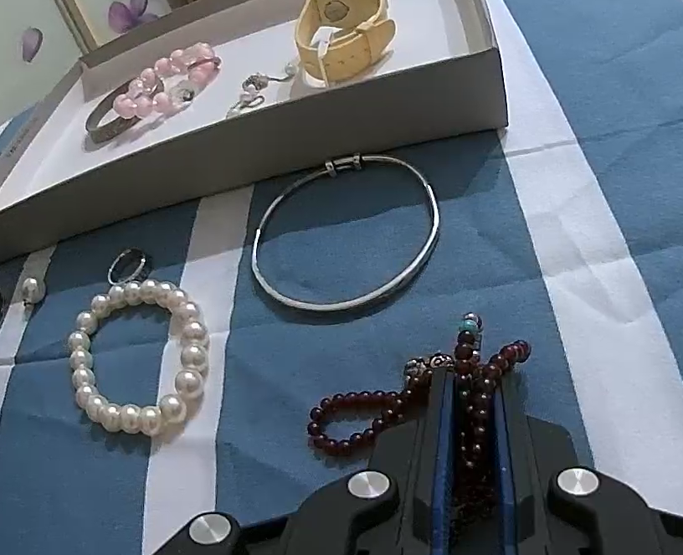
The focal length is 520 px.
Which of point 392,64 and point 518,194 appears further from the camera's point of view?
point 392,64

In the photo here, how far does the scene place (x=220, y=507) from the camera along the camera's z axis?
0.134 metres

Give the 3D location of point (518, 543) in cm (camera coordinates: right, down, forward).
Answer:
(2.2, 3.7, 6.0)

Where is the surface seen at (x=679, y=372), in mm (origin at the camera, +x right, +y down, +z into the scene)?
(83, 26, 108)

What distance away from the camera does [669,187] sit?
14.2cm

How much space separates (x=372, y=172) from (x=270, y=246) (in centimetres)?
4.8

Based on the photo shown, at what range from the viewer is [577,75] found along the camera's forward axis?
0.638 ft

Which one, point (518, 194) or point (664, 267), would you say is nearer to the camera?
point (664, 267)

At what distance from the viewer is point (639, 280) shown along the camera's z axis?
12.8 centimetres

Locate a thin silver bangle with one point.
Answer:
(348, 165)

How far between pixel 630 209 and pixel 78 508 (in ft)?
0.693

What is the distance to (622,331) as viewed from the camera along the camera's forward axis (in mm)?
122

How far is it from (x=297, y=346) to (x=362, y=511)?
0.091 m

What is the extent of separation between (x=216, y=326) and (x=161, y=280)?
4.2 cm

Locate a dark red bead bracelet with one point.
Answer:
[474, 435]

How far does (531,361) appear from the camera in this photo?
0.127 meters

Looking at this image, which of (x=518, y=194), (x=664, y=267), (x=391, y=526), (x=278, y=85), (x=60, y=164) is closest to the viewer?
(x=391, y=526)

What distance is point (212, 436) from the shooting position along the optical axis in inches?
5.89

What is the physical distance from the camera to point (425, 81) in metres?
0.171
